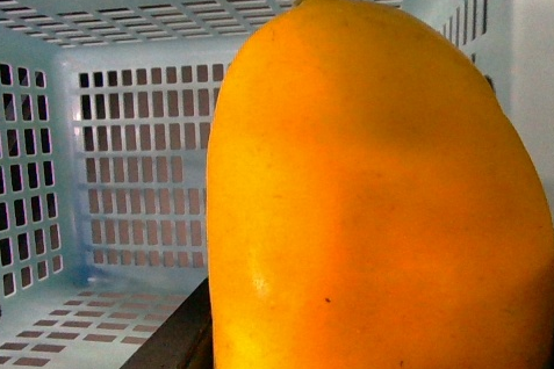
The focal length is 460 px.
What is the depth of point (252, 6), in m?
0.268
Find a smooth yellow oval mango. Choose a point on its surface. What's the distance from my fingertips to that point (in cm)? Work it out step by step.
Where the fingertips would meet: pixel (356, 270), depth: about 10.0 cm
Smooth yellow oval mango: pixel (382, 248), depth: about 6.1 cm
Ahead = object depth - fingertip depth = 6.1 - 10.0 = -3.9 cm
Right of the fingertips: about 0.0 cm
Down from the fingertips: about -1.2 cm
Straight-line distance = sqrt(ahead^2 + right^2 + down^2) = sqrt((-3.9)^2 + 0.0^2 + (-1.2)^2) = 4.1 cm
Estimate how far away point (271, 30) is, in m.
0.071
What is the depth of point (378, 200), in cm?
6.2
